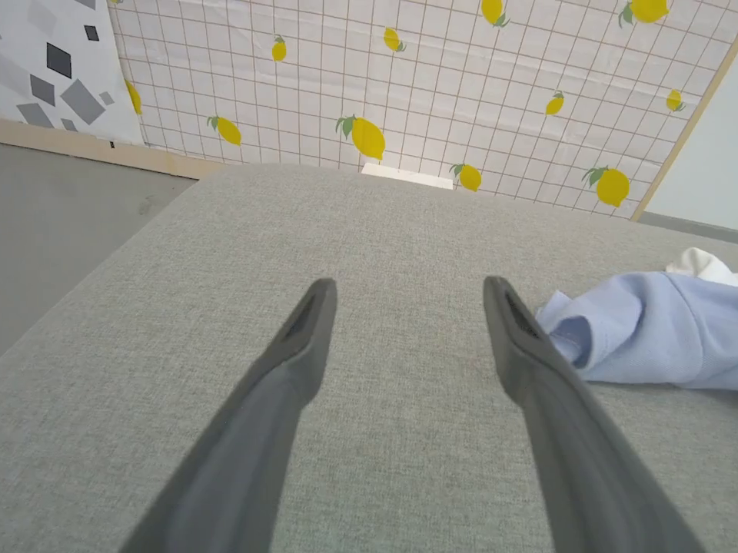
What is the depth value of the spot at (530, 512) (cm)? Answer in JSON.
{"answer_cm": 15.4}
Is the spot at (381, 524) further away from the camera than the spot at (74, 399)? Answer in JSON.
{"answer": false}
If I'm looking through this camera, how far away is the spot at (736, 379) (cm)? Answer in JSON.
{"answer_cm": 18.9}
